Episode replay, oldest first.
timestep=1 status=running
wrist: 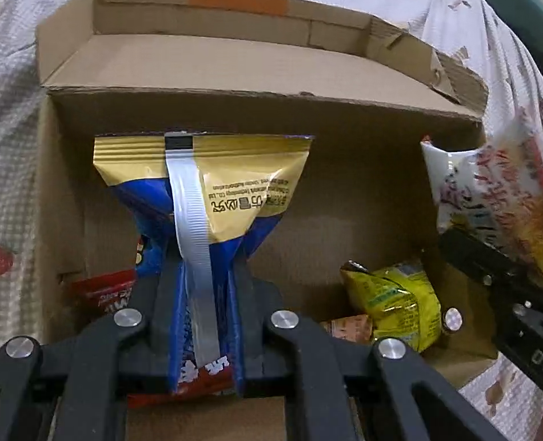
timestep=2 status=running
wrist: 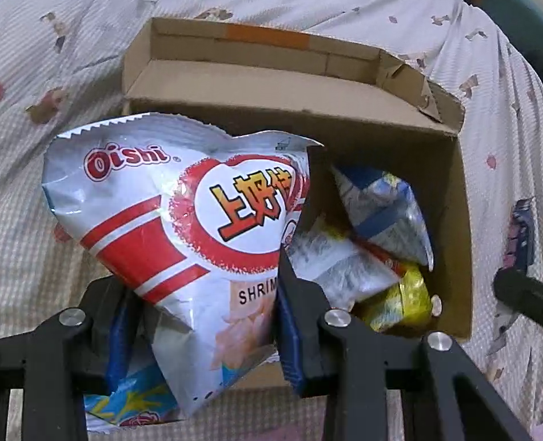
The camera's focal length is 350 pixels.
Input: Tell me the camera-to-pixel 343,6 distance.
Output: Somewhere near 59.8 centimeters.
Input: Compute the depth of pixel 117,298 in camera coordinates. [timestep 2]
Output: Close to 8.2 centimeters.
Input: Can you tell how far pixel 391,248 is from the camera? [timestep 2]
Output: The depth is 28.1 centimeters.
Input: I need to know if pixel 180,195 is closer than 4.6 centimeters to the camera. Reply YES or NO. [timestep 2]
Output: NO.
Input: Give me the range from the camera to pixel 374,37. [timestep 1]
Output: Depth: 32.6 centimeters.
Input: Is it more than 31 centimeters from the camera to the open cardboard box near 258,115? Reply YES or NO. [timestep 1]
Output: NO.
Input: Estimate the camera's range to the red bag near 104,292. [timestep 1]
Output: Depth: 17.9 centimeters.
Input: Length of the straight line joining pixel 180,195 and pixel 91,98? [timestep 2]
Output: Straight line: 33.1 centimeters.
